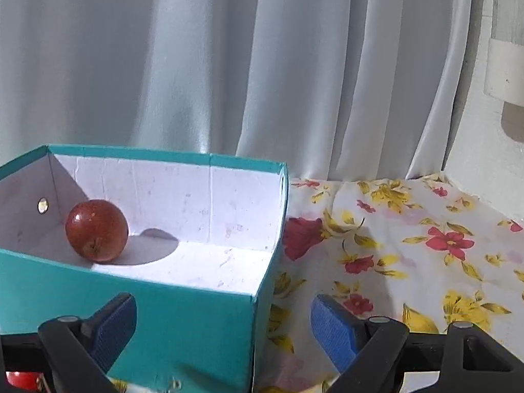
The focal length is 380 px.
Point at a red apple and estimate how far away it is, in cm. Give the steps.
Position in the image: (96, 223)
Edge pixels: (68, 215), (125, 244)
Size in pixels = √((125 − 68)² + (244 − 215)²) = 64 px
Real size ≈ 6.6 cm
Depth = focal length × real size / size in pixels = 380 × 6.6 / 64 = 39.2 cm
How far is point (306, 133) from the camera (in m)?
0.55
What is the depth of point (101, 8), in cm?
41.4
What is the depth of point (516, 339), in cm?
27.9
